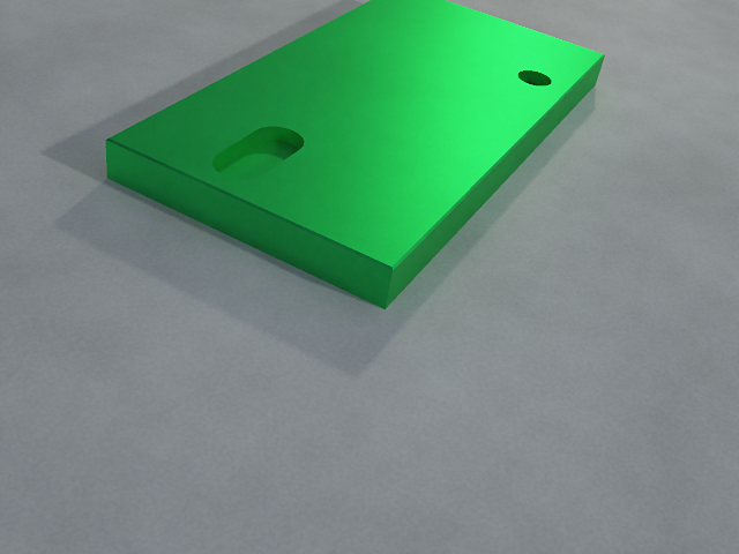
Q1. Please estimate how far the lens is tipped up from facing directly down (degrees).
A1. 53°.

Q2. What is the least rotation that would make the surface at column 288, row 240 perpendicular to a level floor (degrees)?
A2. 0°.

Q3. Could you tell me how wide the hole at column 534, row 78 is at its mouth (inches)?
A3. 0.4 inches.

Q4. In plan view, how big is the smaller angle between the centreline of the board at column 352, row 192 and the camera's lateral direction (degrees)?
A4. 61°.

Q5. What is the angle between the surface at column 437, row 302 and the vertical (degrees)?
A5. 90°.

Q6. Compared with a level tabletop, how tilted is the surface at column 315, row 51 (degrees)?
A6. 0°.

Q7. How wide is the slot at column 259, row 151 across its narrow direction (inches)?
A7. 0.5 inches.

